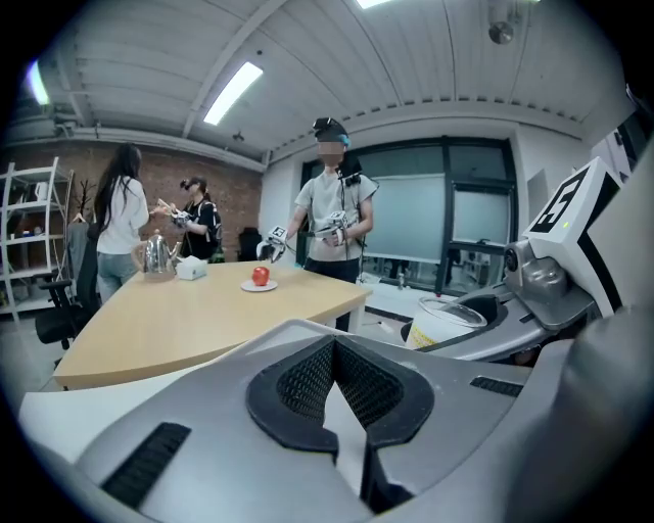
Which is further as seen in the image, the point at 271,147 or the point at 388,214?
the point at 271,147

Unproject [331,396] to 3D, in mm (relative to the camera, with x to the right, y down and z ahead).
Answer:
(-1, 175, 158)

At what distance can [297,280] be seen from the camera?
765 millimetres

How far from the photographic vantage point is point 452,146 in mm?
1546

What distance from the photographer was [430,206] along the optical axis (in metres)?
1.821

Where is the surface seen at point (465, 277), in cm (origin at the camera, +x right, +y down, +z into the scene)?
(172.5, 23.5, 164.0)

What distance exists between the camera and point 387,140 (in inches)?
76.54

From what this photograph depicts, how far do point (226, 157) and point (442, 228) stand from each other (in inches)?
152.81

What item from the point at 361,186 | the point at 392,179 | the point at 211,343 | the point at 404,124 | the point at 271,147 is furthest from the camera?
the point at 271,147

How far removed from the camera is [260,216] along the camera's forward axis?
11.038 feet

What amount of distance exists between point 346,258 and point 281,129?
8.949ft

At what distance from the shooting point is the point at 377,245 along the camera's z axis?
228.4cm

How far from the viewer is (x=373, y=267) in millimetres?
2358

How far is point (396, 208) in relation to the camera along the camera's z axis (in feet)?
6.819

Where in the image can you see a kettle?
(154, 255)

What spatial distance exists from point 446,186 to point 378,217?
1.026m

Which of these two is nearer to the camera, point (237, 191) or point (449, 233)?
point (449, 233)

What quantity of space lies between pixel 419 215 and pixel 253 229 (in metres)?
3.289
